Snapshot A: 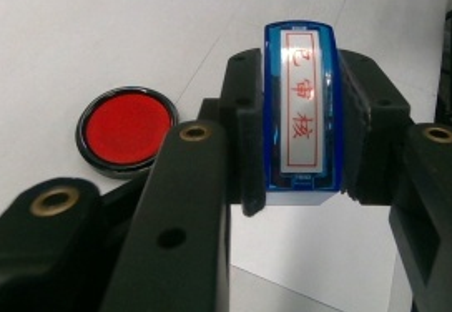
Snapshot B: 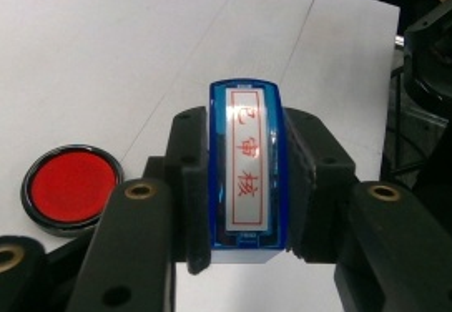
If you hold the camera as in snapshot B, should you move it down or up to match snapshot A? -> Down
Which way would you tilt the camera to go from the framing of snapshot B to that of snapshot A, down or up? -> Down
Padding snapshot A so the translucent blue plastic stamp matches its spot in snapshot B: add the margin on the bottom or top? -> Top
